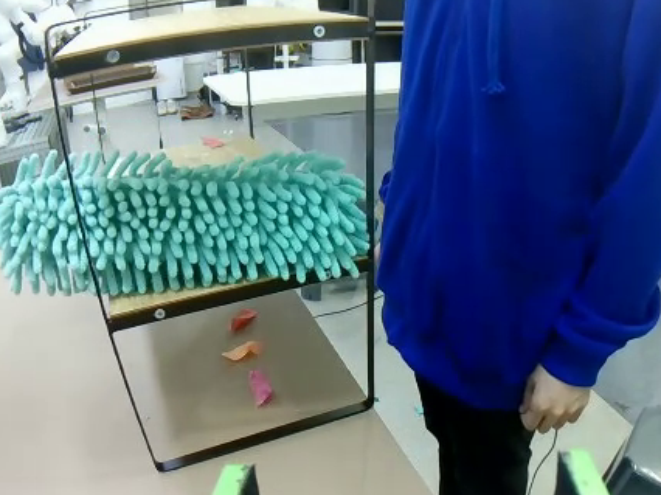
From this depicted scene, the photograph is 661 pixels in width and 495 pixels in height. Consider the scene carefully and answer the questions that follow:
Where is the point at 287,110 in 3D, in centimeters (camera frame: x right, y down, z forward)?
(-14.3, -44.7, 179.2)

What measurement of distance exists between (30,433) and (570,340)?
55.7 centimetres

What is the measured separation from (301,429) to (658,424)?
0.934 m

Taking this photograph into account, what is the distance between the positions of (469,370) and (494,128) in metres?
0.306

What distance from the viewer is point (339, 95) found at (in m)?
1.841

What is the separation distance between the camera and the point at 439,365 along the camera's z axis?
709mm

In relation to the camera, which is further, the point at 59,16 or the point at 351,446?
the point at 59,16

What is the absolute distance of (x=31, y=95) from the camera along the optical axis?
8.198 feet

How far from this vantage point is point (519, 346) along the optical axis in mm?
603

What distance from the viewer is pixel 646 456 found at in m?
0.945

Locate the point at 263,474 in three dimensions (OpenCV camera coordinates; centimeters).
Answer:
(-6.0, 18.8, 44.0)

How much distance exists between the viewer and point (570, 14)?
0.428 metres

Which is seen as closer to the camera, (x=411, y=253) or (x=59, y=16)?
(x=411, y=253)

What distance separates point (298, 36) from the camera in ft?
1.144

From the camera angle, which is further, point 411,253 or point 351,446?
point 411,253

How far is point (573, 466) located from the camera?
4.74 inches

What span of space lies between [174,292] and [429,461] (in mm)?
1295
